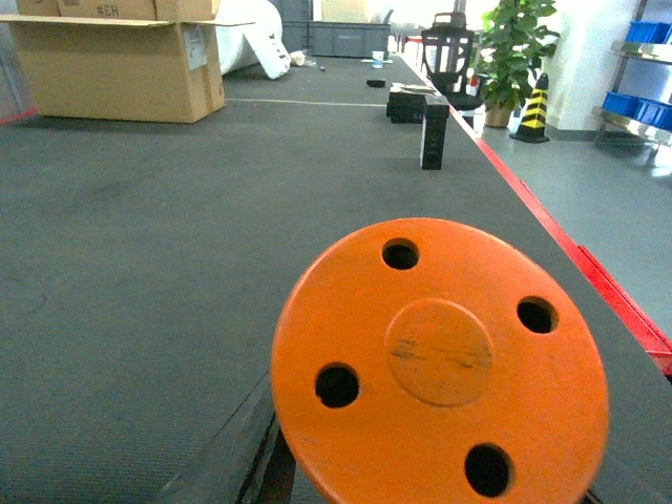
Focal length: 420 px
The distance between the camera and the spot at (370,327) comes out to 7.4 centimeters.
The estimated distance from the orange cap at (441,362) to the spot at (432,330) is 0.6 centimeters.
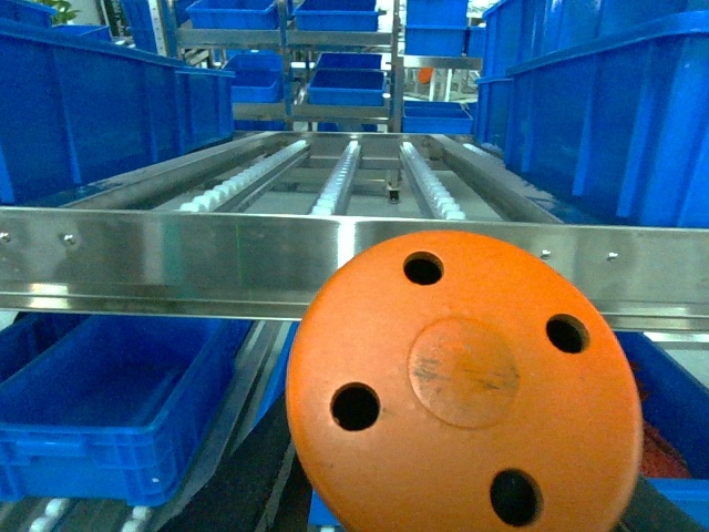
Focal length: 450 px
The distance between the camera and the spot at (218,202) comes out to 56.7 centimeters.
The estimated distance from the spot at (218,202) to the round orange cap at (466,388) is 55.0 centimeters.
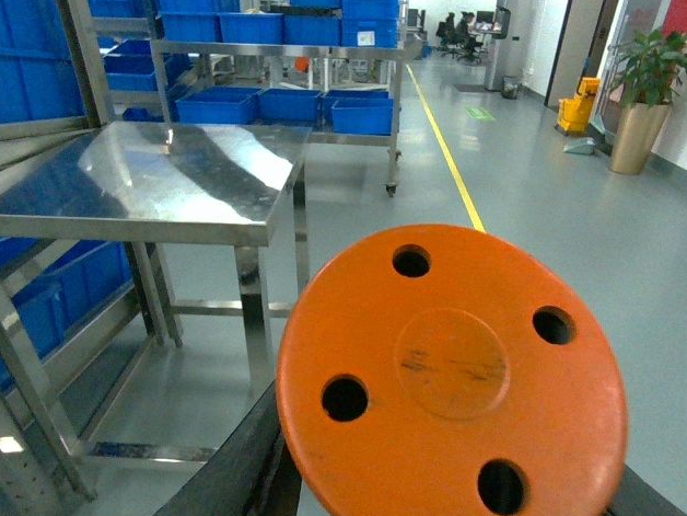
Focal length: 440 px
The distance between the camera and the orange disc at (453,374) comes out to 7.2 centimeters.
The estimated distance from the orange disc at (453,374) to the spot at (102,100) is 133.1 centimeters.
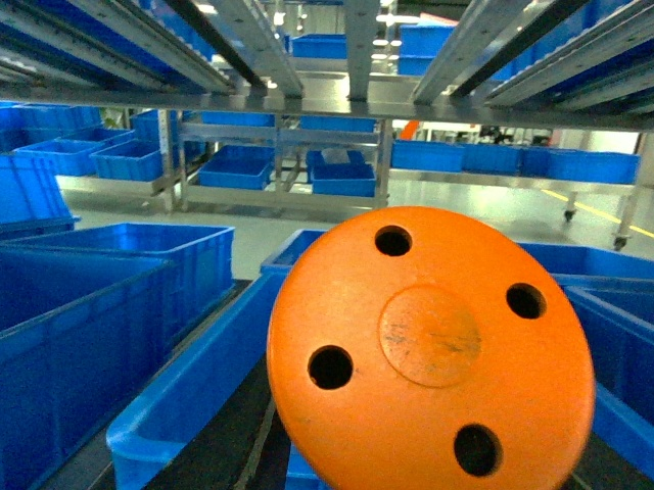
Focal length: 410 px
The distance between the camera and the spot at (599,52) comes out to 49.8 centimeters.
The estimated distance from the orange cap at (429,352) to the spot at (27,201) is 114.8 centimeters.
